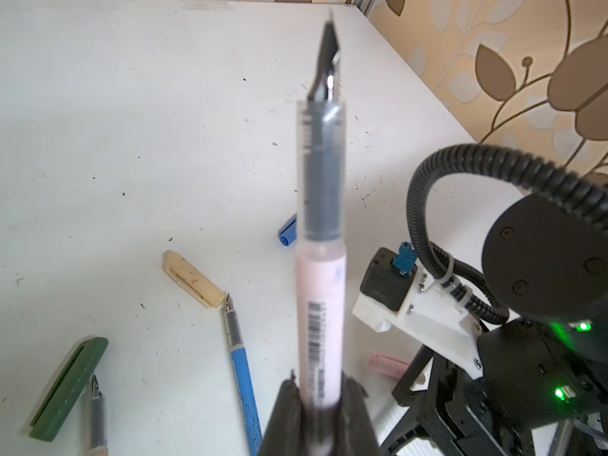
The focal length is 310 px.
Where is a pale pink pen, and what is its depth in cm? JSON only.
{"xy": [319, 120], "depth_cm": 5.9}
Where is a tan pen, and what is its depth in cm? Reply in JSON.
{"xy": [98, 453], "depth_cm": 19.3}
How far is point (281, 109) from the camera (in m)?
0.42
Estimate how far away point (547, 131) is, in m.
0.57
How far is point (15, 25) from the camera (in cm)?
32.7
